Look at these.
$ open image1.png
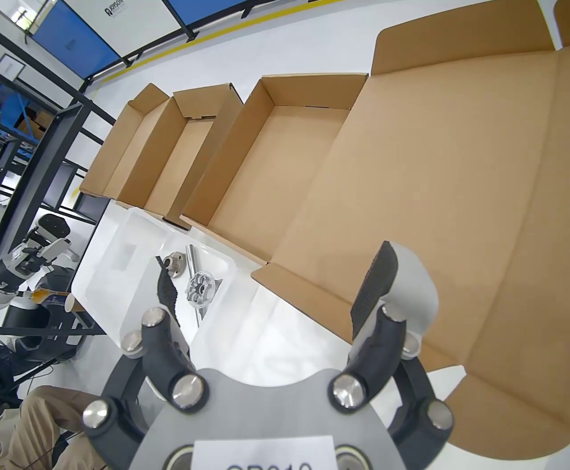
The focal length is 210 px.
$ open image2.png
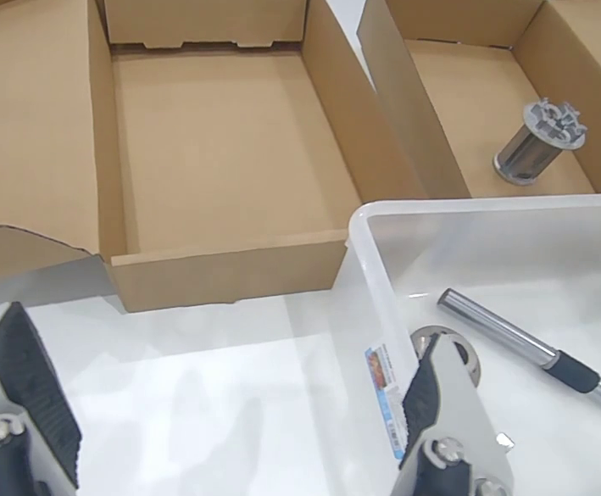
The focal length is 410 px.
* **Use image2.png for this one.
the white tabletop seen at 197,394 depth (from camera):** 24.5 cm.
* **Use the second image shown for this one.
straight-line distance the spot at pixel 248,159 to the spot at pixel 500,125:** 27.6 cm.
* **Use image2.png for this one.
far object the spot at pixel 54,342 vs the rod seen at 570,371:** The rod seen at 570,371.
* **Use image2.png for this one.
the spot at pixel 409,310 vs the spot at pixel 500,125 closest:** The spot at pixel 409,310.
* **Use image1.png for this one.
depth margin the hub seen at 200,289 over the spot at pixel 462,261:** 17.5 cm.
